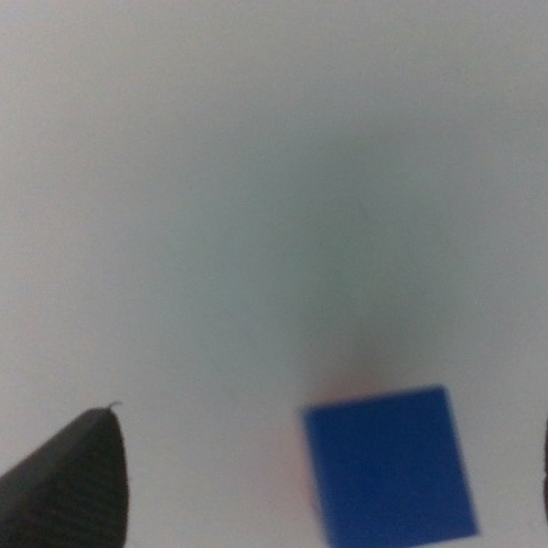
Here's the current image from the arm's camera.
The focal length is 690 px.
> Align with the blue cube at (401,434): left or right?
right
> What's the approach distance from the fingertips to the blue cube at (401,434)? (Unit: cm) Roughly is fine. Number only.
11
